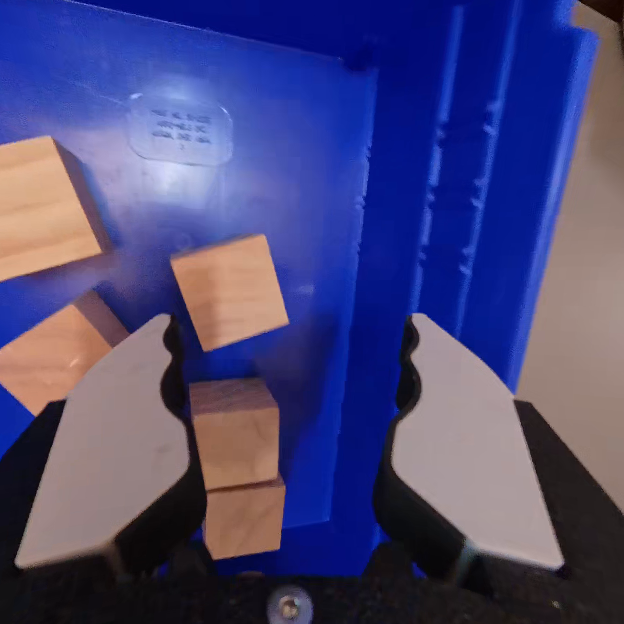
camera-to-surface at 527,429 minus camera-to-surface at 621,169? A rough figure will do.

-7in.

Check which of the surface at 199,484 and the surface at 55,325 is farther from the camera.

The surface at 55,325.

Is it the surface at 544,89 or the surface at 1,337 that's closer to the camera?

The surface at 544,89.

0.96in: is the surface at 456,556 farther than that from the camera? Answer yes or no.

Yes.

